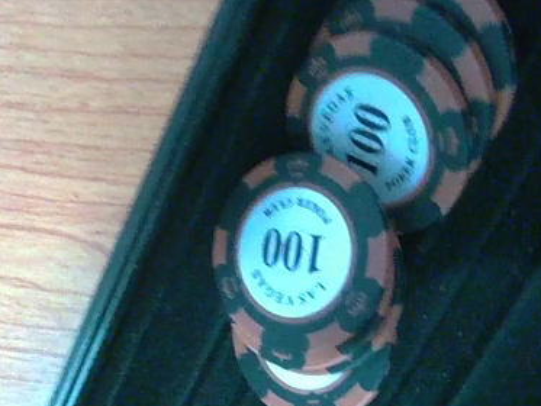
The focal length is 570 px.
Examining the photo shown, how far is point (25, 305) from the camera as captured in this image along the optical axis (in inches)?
5.88

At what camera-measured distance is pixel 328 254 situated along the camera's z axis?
0.354 ft

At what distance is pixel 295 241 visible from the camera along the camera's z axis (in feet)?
0.37

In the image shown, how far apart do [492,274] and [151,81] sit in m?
0.09

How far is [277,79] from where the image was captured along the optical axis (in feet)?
0.38

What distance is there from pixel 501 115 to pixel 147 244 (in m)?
0.07

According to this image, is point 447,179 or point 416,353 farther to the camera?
point 416,353

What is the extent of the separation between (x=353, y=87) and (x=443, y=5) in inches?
0.81

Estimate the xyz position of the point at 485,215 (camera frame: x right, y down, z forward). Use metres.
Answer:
(0.047, 0.003, 0.125)

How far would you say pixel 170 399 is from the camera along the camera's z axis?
13.9 centimetres

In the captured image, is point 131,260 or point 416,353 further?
point 416,353

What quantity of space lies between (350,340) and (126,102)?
0.08 meters

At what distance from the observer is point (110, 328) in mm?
113

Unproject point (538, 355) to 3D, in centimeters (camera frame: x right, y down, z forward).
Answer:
(5.8, 3.3, 12.1)

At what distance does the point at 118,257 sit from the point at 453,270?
0.07 metres

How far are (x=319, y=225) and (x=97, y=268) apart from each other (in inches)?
2.60

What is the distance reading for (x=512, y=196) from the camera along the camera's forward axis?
0.12 meters

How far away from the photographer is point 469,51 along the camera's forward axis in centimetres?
9.5

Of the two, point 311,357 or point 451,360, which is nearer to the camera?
point 311,357

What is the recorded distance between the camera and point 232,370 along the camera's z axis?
0.454ft

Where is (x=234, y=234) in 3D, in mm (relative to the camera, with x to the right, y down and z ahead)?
(-8, 7, 121)
